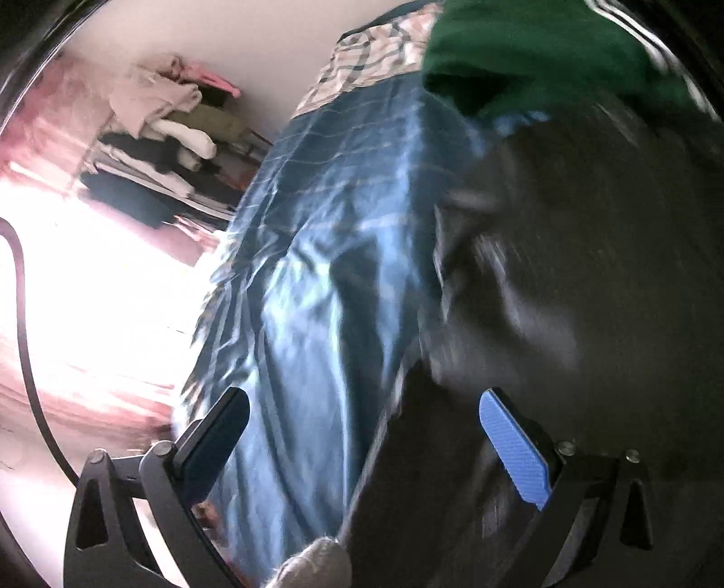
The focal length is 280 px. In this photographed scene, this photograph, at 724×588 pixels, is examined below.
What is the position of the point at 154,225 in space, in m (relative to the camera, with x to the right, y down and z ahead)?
(-1.027, -0.392, 1.038)

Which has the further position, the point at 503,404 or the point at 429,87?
the point at 429,87

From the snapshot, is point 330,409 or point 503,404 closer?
point 503,404

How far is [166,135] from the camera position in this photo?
84.4 centimetres

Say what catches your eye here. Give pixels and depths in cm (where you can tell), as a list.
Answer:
- green garment [534,54]
- blue bed sheet [326,253]: 31.3 cm

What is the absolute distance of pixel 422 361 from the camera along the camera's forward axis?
19.2cm

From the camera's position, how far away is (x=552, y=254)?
15.5cm

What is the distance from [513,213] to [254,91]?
1629 millimetres

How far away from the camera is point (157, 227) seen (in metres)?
1.059

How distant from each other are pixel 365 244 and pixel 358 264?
22 mm

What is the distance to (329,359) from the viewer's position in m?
0.254

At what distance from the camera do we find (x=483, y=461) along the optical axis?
5.59 inches

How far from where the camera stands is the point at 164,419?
1.307 m

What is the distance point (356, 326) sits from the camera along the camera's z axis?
0.245 metres

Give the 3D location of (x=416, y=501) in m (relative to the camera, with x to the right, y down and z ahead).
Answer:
(0.035, 0.131, 0.150)

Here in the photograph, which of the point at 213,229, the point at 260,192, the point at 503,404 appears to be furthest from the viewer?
the point at 213,229

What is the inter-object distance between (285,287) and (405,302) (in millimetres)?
190

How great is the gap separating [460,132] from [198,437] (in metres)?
0.341
